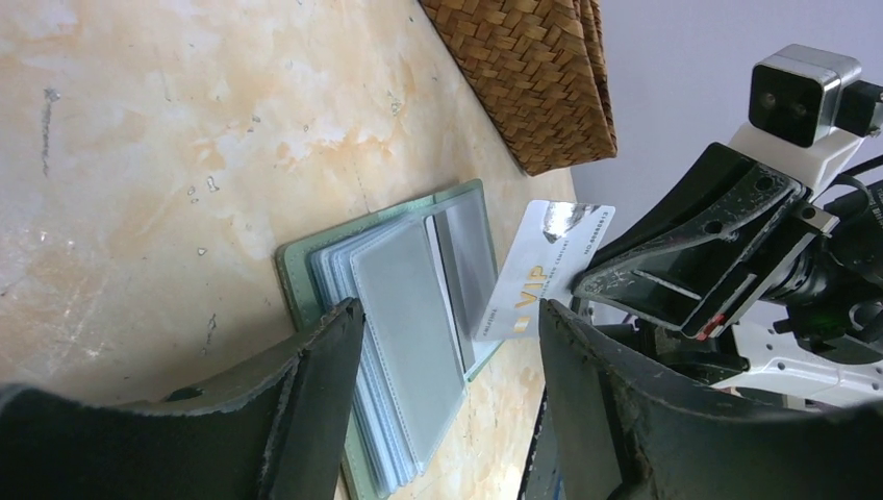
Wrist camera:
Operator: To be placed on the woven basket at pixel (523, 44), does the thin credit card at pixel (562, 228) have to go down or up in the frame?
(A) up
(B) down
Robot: A
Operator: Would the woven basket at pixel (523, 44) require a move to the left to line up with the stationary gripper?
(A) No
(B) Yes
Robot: B
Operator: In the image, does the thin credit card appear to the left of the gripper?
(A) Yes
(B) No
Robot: B
